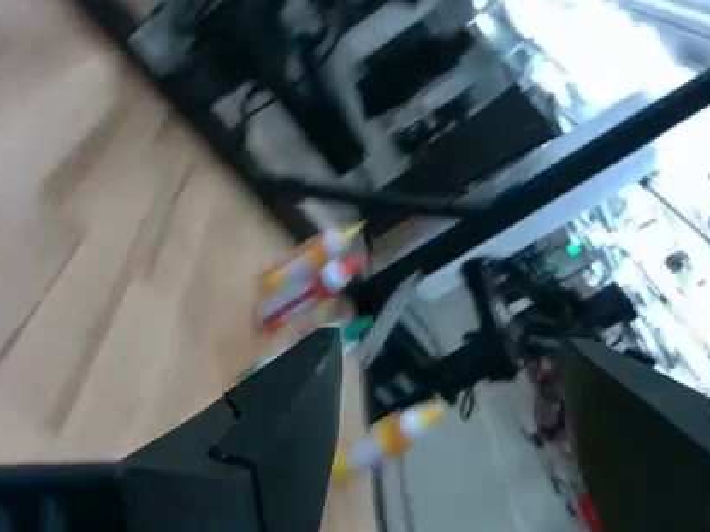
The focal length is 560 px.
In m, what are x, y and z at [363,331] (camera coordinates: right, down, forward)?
(0.014, 0.091, 0.784)

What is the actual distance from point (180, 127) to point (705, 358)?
4.397 metres

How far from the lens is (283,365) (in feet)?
0.286

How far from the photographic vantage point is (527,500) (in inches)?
127.06

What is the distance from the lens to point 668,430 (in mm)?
68

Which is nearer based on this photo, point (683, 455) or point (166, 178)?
point (683, 455)

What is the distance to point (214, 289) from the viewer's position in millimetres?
519

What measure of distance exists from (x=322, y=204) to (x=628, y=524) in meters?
0.748

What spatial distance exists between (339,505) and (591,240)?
4.244 meters

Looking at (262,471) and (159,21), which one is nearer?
(262,471)

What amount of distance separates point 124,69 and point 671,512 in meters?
0.639

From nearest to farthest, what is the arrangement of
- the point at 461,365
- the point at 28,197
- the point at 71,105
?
the point at 28,197 → the point at 71,105 → the point at 461,365

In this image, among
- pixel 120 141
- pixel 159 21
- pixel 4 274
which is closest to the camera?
pixel 4 274

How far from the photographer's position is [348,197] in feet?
2.419

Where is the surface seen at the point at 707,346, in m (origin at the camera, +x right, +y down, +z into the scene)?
(2.618, 0.600, 3.883)

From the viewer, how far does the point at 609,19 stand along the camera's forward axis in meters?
3.698

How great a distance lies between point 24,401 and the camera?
0.991 feet

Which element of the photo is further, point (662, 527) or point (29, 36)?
point (29, 36)

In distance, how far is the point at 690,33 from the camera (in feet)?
10.026

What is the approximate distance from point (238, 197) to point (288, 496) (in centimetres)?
62.2

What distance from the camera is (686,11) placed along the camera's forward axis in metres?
3.025

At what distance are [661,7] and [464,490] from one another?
3.049m

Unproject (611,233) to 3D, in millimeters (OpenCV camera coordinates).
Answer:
(2026, -256, 4197)
